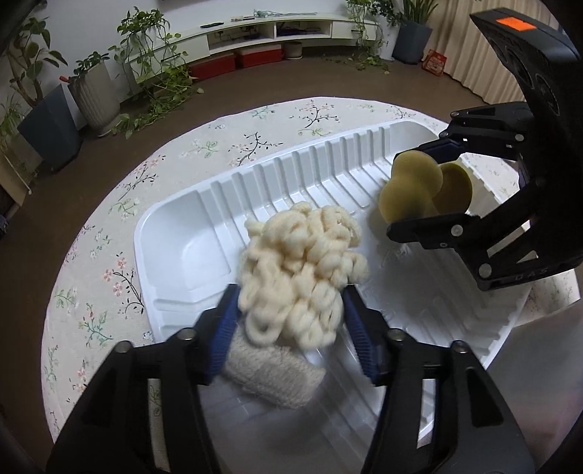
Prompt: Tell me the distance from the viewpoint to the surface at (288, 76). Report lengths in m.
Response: 1.249 m

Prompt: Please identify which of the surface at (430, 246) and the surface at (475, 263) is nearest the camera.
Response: the surface at (475, 263)

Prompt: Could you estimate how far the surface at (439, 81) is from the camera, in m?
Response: 1.532 m

